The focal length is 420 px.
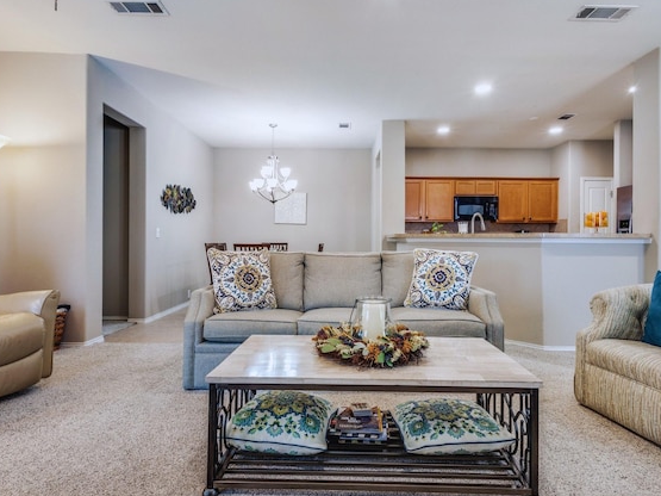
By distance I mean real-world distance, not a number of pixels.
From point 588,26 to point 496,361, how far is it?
10.0 feet

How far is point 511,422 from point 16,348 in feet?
9.31

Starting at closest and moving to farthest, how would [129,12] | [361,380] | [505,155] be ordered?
[361,380] < [129,12] < [505,155]

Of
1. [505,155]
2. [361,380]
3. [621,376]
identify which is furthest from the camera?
[505,155]

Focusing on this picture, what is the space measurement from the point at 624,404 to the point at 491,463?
984 mm

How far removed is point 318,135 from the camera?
280 inches

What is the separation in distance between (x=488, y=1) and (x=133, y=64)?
337 cm

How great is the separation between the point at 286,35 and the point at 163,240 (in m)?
3.45

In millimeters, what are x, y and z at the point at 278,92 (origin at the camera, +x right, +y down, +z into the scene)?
(-612, -1832, 5022)

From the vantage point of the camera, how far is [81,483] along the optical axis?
1.77m

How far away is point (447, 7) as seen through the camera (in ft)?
10.2

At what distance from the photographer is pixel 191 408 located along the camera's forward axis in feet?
8.39

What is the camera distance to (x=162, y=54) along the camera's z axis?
4039mm

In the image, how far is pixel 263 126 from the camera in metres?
6.57

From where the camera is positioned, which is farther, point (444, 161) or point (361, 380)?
point (444, 161)

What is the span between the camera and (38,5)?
3.26 metres

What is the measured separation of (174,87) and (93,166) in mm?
1384

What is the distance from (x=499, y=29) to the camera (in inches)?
134

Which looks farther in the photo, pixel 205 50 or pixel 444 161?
pixel 444 161

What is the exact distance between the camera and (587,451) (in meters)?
1.98

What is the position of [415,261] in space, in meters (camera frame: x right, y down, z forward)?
(0.69, 0.11, 3.44)

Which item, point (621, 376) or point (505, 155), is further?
point (505, 155)

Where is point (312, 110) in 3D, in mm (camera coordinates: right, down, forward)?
(-235, -1851, 5715)
